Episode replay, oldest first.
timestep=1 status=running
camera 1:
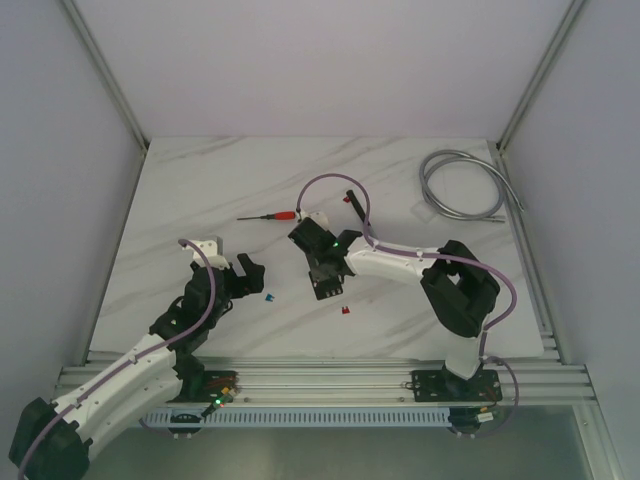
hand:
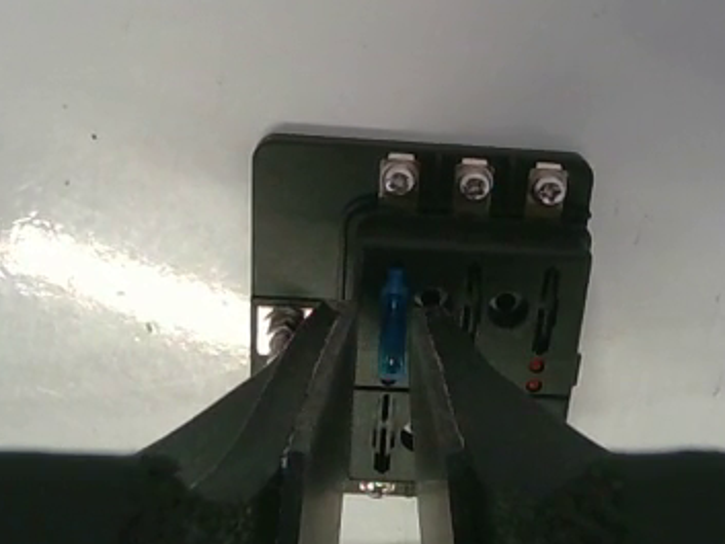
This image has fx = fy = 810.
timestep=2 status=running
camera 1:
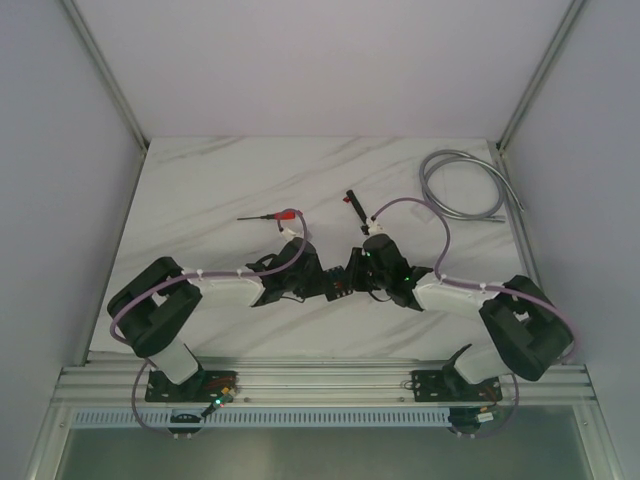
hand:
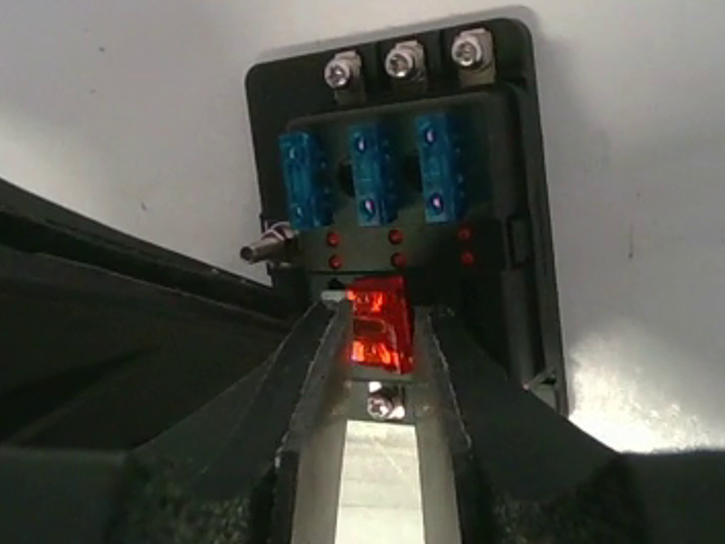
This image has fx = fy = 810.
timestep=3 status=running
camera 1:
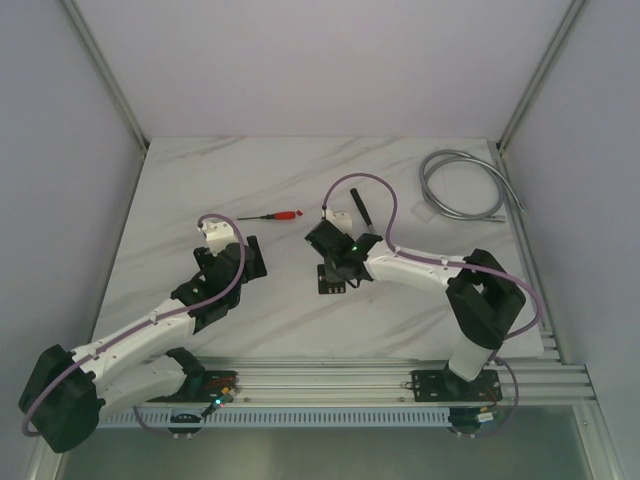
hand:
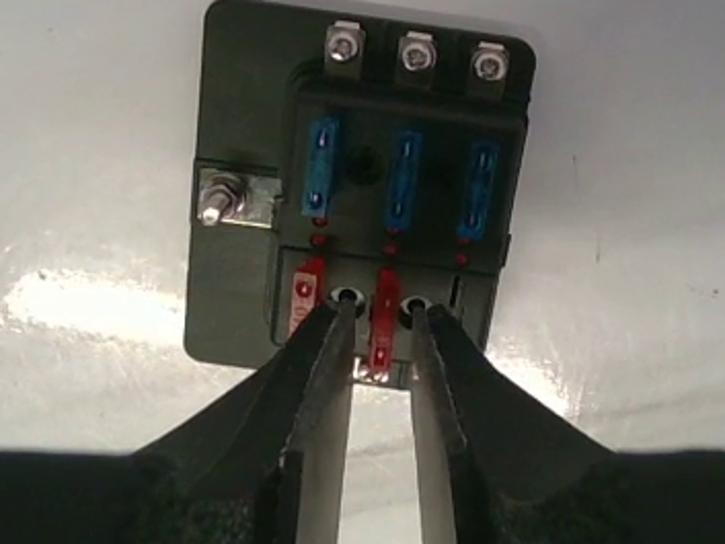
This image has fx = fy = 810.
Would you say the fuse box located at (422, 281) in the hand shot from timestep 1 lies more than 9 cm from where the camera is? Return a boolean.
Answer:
true
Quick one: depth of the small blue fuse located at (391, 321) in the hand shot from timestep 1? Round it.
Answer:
Its depth is about 16 cm.
